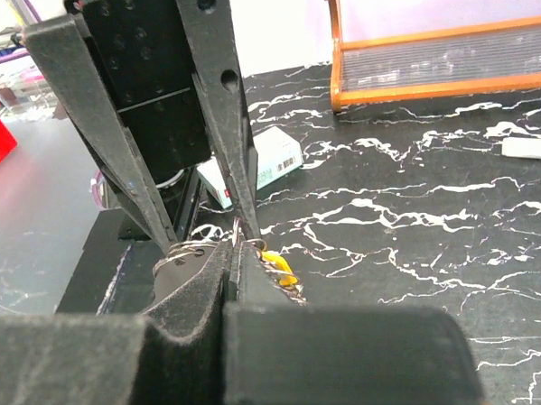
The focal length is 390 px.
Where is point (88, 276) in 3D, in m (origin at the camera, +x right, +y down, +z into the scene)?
(-0.194, 0.079, 0.409)

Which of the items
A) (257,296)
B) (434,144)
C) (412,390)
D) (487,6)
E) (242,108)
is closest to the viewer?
(412,390)

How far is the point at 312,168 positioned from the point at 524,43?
0.38 meters

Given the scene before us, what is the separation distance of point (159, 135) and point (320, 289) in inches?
8.15

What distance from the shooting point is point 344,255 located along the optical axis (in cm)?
36.7

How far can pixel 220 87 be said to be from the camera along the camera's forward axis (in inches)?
6.79

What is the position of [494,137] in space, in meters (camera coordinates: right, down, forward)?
(0.251, -0.073, 0.447)

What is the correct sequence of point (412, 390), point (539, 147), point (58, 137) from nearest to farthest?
1. point (412, 390)
2. point (539, 147)
3. point (58, 137)

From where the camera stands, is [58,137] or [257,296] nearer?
[257,296]

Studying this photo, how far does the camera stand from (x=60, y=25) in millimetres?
147

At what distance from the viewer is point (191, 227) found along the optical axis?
1.424 feet

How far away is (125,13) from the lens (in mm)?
160

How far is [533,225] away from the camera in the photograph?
0.35m

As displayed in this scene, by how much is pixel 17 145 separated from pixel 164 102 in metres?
0.64

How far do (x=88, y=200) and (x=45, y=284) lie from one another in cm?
13.5

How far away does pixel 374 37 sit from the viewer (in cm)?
65.8

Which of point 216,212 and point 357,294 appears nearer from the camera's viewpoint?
point 357,294

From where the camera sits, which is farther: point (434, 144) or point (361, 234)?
point (434, 144)

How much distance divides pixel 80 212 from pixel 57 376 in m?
0.52

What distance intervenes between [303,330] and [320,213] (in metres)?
0.38

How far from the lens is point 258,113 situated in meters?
0.59

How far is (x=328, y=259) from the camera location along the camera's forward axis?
368 millimetres

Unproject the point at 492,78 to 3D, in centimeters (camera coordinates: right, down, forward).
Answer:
(27.3, -15.3, 48.9)
